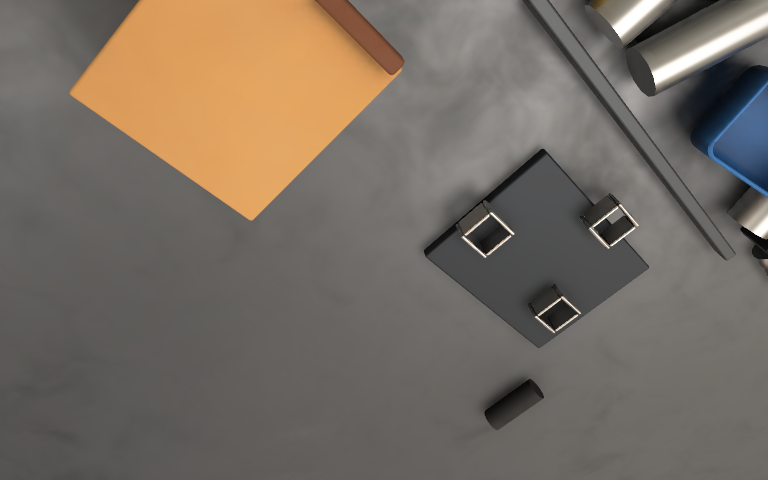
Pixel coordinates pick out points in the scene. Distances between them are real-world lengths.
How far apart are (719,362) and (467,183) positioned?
366mm

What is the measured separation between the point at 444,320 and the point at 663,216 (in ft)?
0.66

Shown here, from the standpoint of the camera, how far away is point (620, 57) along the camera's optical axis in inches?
15.46

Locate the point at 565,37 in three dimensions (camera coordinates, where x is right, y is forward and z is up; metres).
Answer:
(0.113, 0.361, 0.126)

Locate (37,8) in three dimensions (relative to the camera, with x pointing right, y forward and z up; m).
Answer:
(-0.195, 0.325, 0.130)

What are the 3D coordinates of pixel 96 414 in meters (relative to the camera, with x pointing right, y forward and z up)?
(-0.251, 0.504, -0.152)

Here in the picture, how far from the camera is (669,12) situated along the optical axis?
380 millimetres

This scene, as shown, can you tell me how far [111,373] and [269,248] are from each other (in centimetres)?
18.1

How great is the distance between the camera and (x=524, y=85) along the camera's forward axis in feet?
1.29

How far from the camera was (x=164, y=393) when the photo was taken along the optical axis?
502 millimetres

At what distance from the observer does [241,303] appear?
0.46m

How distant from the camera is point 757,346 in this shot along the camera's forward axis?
23.10 inches

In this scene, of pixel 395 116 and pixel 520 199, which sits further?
pixel 520 199

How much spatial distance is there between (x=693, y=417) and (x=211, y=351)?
521 mm

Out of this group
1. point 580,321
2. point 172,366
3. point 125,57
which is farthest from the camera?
point 580,321

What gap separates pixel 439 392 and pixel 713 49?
1.188 feet

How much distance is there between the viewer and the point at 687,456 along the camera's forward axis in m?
0.68

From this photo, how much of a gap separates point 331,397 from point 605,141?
324 mm

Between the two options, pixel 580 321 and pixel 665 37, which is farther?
pixel 580 321

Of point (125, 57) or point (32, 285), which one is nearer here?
point (125, 57)

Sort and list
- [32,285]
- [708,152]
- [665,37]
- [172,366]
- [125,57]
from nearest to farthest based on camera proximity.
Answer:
[125,57], [665,37], [708,152], [32,285], [172,366]

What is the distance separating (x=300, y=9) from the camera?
269 millimetres

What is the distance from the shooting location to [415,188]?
1.397ft
